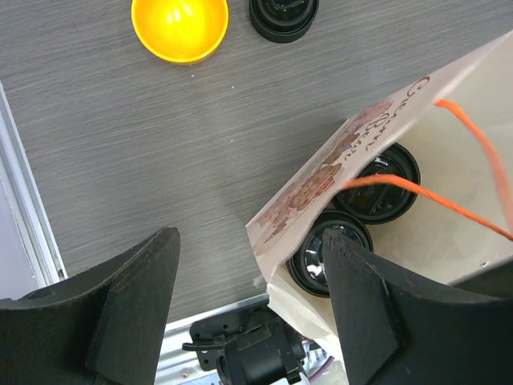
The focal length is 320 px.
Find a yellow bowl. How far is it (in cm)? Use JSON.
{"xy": [180, 31], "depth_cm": 40.2}
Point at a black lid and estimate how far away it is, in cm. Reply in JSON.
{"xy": [282, 20], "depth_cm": 39.3}
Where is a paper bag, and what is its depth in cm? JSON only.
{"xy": [431, 241], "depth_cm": 30.1}
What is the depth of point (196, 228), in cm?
43.4
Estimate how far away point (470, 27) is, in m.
0.445
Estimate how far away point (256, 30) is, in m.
0.422
